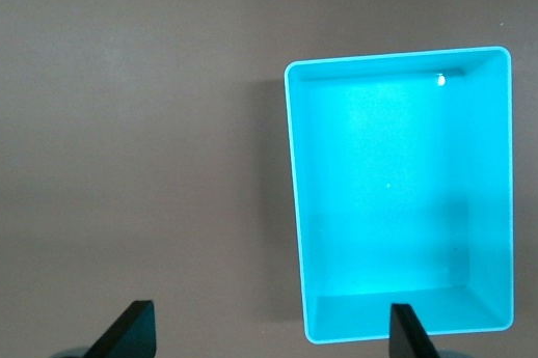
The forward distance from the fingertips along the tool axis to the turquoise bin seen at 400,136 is 37.0 centimetres.
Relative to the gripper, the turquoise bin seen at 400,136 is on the right.
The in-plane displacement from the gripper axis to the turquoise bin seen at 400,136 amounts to 14.2 centimetres right and 5.7 centimetres up.
